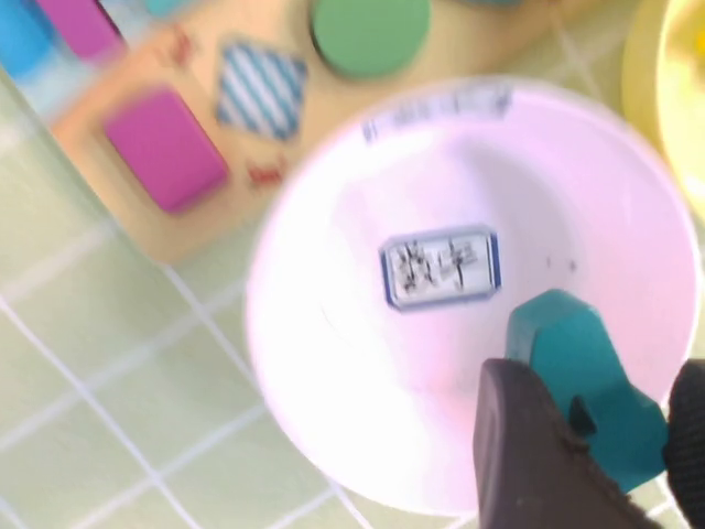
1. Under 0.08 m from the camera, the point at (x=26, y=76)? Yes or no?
No
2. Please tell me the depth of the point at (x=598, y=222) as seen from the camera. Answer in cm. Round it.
19 cm
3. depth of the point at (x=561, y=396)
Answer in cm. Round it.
11 cm
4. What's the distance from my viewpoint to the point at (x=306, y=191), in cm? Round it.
18 cm
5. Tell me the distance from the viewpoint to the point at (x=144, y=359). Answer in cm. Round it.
22 cm
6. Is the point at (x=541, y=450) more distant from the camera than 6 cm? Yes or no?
Yes
